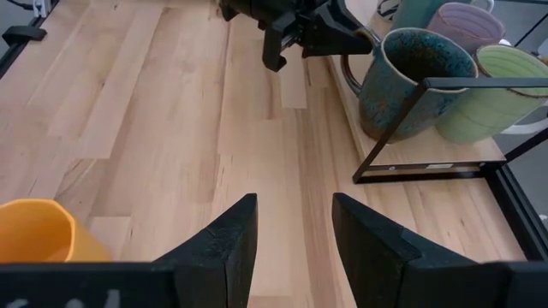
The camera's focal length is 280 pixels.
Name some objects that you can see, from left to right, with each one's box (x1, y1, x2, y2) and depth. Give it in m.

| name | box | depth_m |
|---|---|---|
| yellow mug | [0, 199, 110, 263] | 0.243 |
| black metal rack | [353, 78, 548, 261] | 0.346 |
| pink mug | [427, 3, 505, 54] | 0.352 |
| green mug | [436, 44, 548, 143] | 0.316 |

